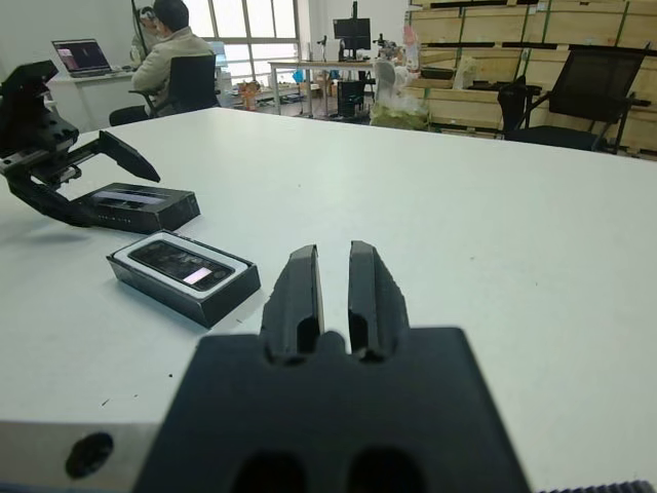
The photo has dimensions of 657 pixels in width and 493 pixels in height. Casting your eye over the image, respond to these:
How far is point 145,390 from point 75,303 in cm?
11.4

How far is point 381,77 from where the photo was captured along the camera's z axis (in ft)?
7.924

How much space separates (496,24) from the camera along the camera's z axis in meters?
2.171

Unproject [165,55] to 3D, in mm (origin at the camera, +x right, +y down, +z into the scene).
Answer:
(-1086, -1300, 1884)

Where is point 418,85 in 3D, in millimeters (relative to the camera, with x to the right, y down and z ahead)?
(619, -1394, 2383)

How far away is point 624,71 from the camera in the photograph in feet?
5.048

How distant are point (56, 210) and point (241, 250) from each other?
0.200m

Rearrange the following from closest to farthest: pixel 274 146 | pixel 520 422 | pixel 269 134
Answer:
pixel 520 422 < pixel 274 146 < pixel 269 134

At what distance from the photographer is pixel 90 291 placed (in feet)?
0.749

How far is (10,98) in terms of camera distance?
0.857ft

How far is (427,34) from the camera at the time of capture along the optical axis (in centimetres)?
251.0

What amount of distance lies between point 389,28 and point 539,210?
3.789 meters

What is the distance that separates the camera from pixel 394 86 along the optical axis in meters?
2.397

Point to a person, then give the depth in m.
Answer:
[168,52], 1.888 m

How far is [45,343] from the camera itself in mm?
186

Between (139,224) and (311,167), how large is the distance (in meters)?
0.249

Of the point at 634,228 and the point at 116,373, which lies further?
the point at 634,228

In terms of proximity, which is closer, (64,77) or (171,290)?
(171,290)
